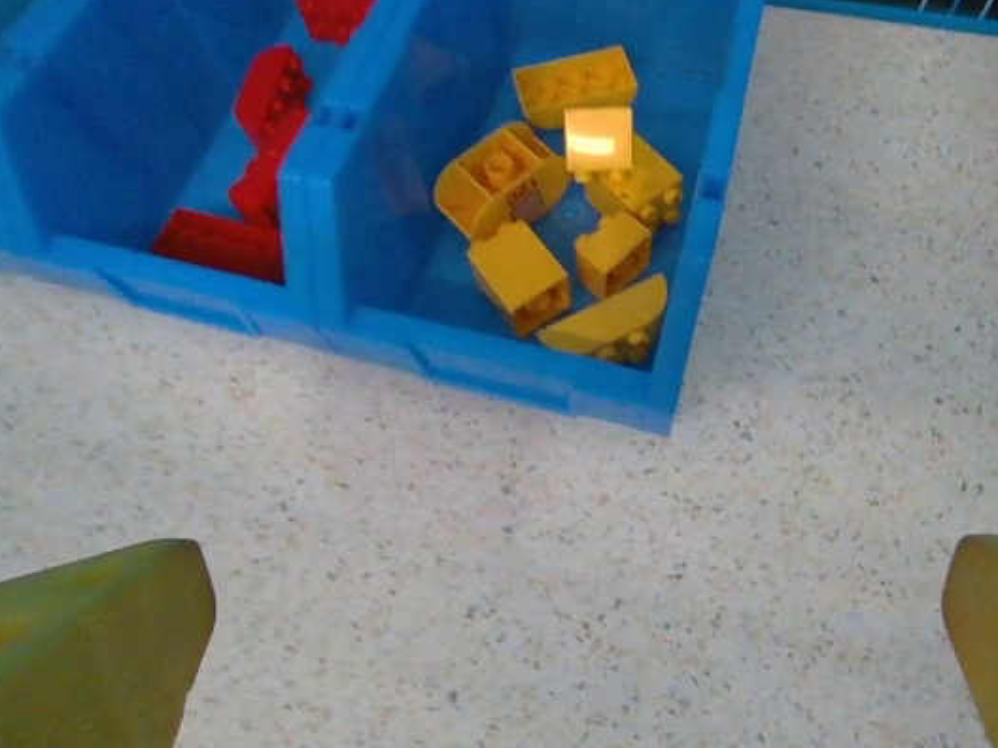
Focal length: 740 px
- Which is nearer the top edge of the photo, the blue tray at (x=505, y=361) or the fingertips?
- the blue tray at (x=505, y=361)
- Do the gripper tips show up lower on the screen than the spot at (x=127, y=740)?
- no
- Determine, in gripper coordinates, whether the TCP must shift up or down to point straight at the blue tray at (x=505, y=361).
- down
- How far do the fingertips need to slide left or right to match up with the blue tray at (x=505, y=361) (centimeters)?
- 2.6 centimeters to the left
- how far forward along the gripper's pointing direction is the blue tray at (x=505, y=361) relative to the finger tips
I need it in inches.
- 7.4 inches
